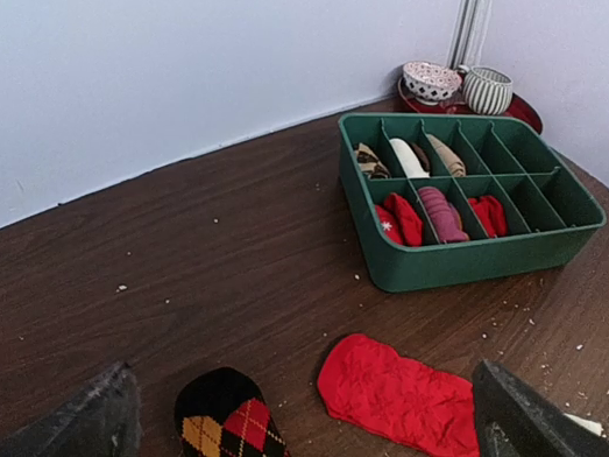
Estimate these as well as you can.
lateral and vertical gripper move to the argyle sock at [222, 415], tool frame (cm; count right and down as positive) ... (-6.6, 19.5)
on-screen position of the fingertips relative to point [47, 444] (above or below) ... above
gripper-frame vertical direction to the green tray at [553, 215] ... down
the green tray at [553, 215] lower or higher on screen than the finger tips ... higher
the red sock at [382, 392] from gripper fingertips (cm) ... 25.0
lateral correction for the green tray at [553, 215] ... right
